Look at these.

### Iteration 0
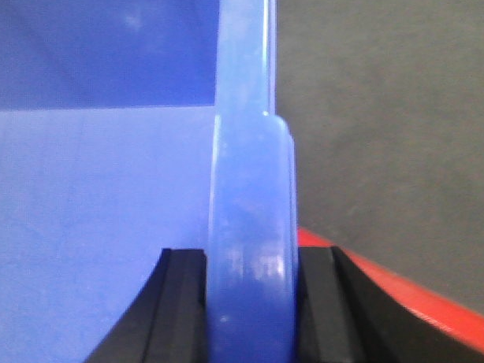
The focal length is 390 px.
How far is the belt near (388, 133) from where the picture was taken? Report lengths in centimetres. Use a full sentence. The distance from the camera to the belt near (388, 133) comes out to 55.2 cm.

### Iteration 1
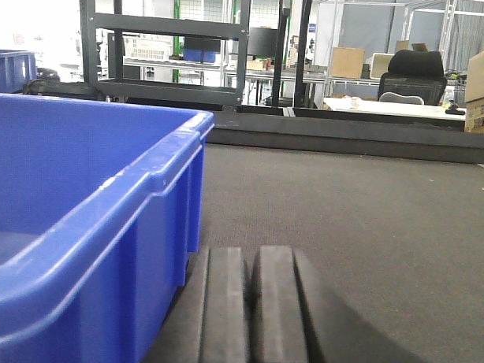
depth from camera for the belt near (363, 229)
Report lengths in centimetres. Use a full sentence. Seen from the camera, the belt near (363, 229) lies at a depth of 57.9 cm.
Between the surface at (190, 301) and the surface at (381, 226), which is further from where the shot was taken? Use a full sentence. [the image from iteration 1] Of the surface at (381, 226) and the surface at (190, 301), the one with the larger depth is the surface at (381, 226).
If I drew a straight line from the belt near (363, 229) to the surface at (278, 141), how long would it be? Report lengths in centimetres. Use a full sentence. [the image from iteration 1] In the real scene, the belt near (363, 229) and the surface at (278, 141) are separated by 48.2 cm, point to point.
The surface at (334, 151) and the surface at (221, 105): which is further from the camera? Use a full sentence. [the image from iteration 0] Of the surface at (334, 151) and the surface at (221, 105), the more distant from the viewpoint is the surface at (334, 151).
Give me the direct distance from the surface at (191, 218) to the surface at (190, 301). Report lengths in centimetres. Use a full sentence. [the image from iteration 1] The segment joining the surface at (191, 218) and the surface at (190, 301) has a length of 33.7 cm.
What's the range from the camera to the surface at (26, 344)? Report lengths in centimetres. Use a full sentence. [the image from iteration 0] The distance from the camera to the surface at (26, 344) is 26.1 cm.
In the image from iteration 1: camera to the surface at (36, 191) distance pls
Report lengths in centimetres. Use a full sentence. The surface at (36, 191) appears at a camera distance of 48.2 cm.
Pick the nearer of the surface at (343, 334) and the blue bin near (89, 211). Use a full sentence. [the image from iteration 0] Between the blue bin near (89, 211) and the surface at (343, 334), the nearer to the camera turns out to be the surface at (343, 334).
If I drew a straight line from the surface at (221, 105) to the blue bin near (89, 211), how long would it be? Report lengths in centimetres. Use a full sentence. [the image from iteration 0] Measured in 3D, the distance from the surface at (221, 105) to the blue bin near (89, 211) is 20.1 cm.
